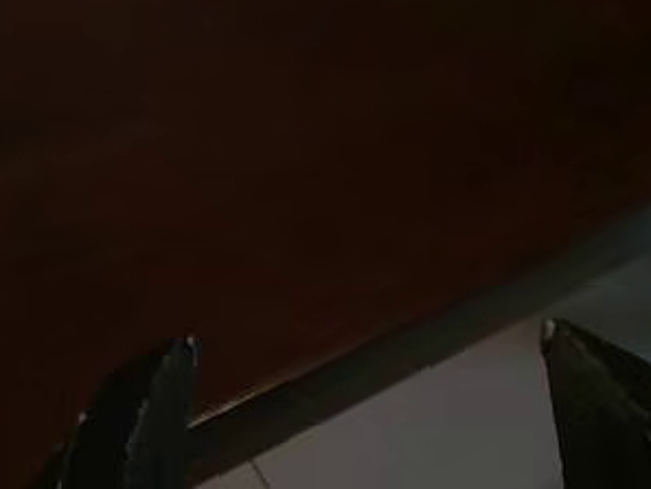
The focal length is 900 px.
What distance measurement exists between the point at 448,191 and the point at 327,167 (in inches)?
1.29

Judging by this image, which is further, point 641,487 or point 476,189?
point 476,189

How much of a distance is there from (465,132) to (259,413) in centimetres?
10.0

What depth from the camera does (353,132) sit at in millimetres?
249

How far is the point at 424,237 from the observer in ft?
0.743

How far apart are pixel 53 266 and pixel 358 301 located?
76mm

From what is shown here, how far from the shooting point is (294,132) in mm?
249

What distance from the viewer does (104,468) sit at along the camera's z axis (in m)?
0.079

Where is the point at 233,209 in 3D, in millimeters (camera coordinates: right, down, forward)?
(-24, -9, 231)

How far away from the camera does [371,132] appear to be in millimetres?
249

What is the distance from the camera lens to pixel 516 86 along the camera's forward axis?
262 millimetres

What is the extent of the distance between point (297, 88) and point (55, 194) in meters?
0.076

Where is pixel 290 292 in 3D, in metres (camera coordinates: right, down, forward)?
(-0.009, 0.012, 0.215)

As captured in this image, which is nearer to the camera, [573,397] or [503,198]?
[573,397]

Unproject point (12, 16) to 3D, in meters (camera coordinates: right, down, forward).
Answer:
(-0.100, -0.072, 0.278)

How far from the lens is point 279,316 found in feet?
0.690

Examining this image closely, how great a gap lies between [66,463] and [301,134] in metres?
0.174

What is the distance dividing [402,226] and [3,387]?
104 millimetres

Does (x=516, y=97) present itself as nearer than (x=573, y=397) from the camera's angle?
No

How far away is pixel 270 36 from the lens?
0.899ft

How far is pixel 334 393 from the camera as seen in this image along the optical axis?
214 millimetres
